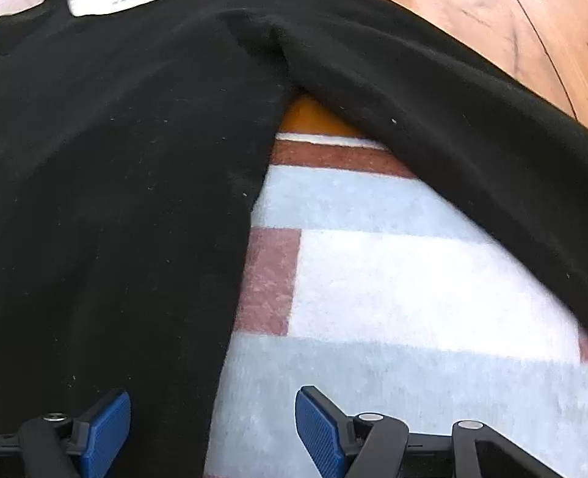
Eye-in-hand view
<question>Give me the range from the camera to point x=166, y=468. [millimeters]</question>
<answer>Approximately 163 mm.</answer>
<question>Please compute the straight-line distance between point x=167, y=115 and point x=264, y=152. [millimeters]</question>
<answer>My estimate is 71 mm.</answer>
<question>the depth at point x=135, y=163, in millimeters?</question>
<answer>Close to 251 mm.</answer>
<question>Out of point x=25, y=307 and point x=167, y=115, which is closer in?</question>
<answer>The nearer one is point x=25, y=307.</answer>
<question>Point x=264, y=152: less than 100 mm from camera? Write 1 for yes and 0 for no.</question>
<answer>0</answer>
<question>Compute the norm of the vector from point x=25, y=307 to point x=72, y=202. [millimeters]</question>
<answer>roughly 68 mm</answer>
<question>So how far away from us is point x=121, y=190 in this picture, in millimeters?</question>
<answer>242 mm from the camera.</answer>
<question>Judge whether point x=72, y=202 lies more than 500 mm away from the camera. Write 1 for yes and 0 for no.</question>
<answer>0</answer>
